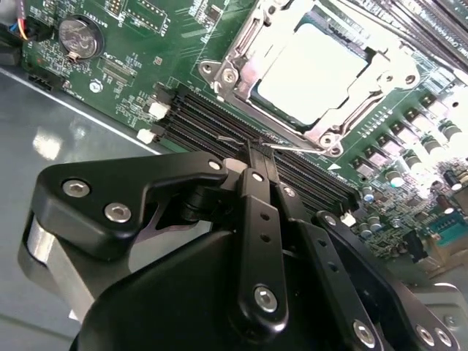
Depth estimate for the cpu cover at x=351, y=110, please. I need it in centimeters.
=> 16.1
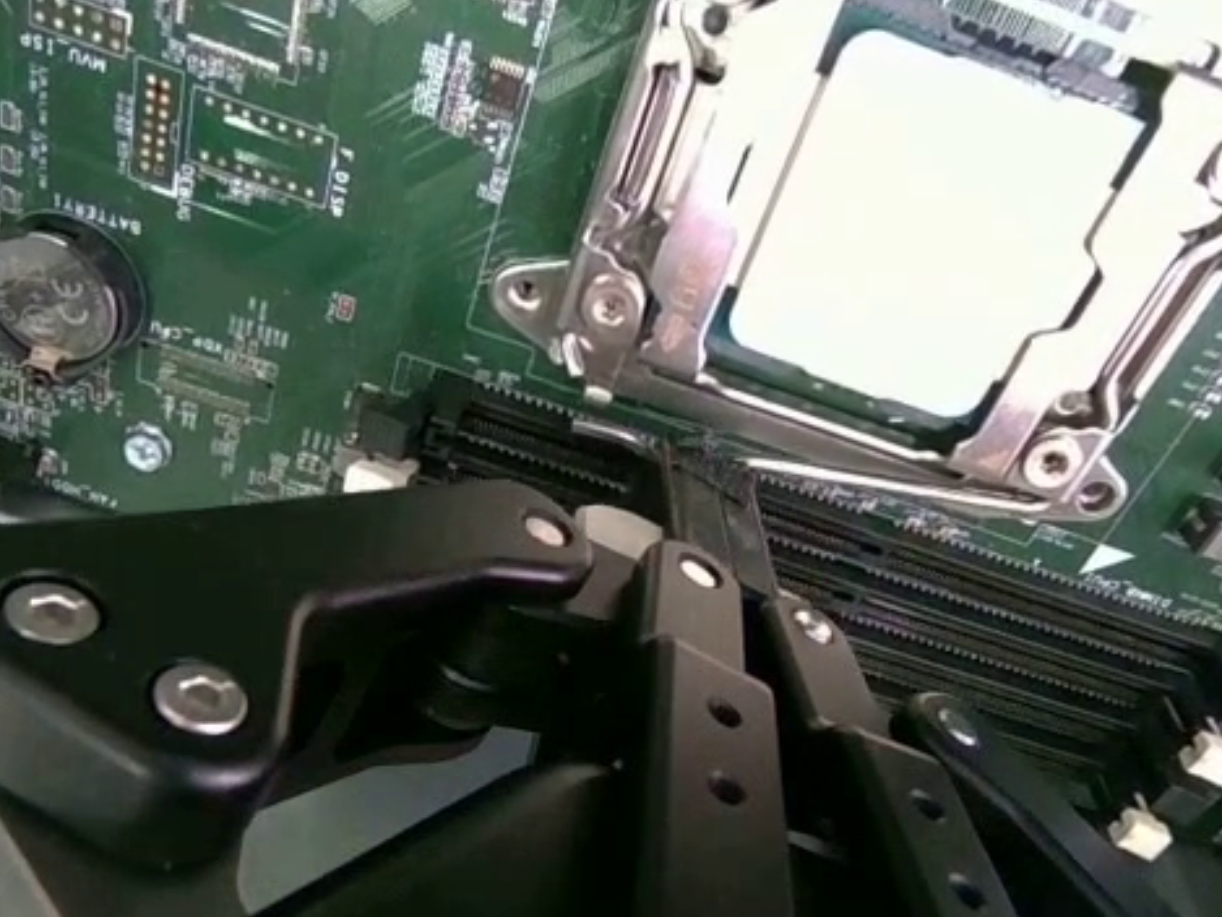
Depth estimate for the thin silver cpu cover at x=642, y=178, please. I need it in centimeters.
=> 13.4
